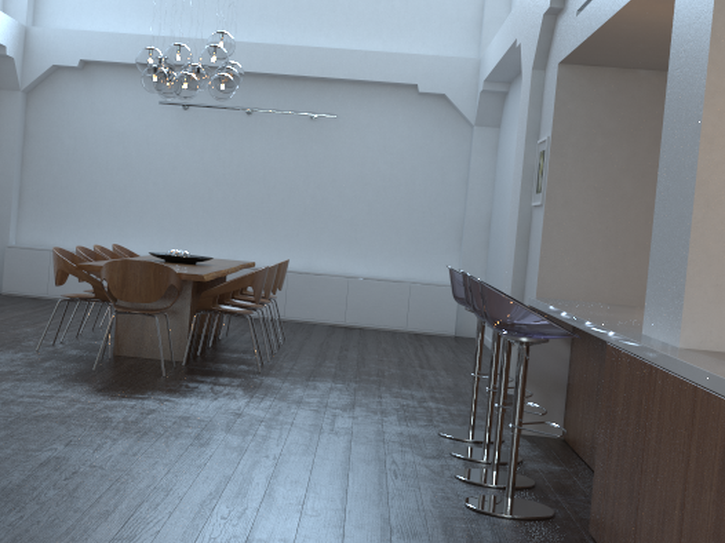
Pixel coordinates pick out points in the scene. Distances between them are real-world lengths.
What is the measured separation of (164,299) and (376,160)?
234 inches

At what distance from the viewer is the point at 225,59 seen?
9.75 m

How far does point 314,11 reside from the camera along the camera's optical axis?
49.7 ft

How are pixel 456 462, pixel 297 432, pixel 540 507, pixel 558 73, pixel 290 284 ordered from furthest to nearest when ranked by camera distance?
pixel 290 284 → pixel 558 73 → pixel 297 432 → pixel 456 462 → pixel 540 507

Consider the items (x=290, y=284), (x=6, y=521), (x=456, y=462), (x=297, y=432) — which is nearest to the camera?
(x=6, y=521)

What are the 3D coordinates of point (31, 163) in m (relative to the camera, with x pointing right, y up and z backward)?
(-4.21, 1.38, -15.22)

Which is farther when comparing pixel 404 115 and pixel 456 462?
pixel 404 115

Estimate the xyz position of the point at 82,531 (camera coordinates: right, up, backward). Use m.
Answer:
(-1.03, -0.95, -4.40)

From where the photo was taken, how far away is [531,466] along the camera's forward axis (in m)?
6.67

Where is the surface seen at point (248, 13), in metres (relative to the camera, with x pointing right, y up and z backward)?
(-1.42, 3.22, -15.14)

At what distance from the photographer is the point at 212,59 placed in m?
9.70

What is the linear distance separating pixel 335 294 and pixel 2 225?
14.0 ft

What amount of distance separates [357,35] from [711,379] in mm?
11987

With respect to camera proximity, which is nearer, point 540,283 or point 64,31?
point 540,283

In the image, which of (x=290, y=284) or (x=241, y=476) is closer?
(x=241, y=476)

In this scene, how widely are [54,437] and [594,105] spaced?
4.80 meters

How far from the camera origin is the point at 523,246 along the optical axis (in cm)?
973

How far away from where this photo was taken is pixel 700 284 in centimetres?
454

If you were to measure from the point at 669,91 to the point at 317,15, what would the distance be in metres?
10.5

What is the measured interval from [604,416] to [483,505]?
740 millimetres

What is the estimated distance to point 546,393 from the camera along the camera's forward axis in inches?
305

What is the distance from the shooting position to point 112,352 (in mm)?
9977

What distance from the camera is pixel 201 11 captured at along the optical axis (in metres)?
15.1
